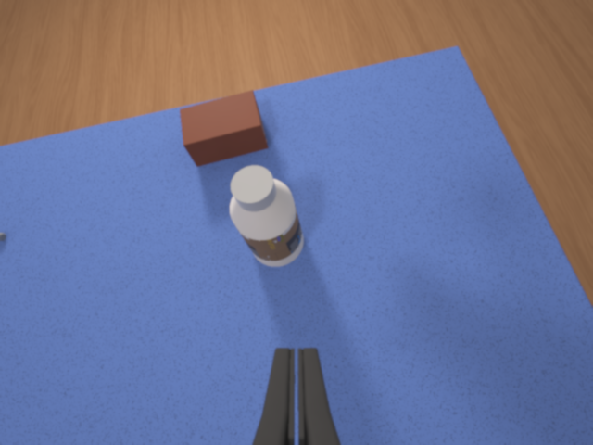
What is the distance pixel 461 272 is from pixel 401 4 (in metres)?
1.354

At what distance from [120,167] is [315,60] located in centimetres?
104.5

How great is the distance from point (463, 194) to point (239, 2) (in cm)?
145.8

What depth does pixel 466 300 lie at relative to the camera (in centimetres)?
31.1

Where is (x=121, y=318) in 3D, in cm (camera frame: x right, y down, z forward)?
(-15.5, 8.5, 34.1)

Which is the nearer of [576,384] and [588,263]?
[576,384]

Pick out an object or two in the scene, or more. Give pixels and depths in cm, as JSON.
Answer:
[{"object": "block", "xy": [222, 129], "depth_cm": 37.2}, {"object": "bottle", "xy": [266, 216], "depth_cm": 27.3}]

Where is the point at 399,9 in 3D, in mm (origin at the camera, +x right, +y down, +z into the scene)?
(366, -753, 1360)

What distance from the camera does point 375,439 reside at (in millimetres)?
277

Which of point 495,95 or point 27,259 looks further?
point 495,95

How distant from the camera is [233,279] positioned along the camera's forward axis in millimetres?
344

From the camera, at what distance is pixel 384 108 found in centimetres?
40.6

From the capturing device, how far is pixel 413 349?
0.984 feet

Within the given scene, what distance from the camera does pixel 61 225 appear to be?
39.3cm

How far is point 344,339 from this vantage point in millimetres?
310

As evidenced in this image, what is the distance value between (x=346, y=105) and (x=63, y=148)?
0.323 meters

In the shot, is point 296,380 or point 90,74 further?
point 90,74

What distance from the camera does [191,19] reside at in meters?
1.485
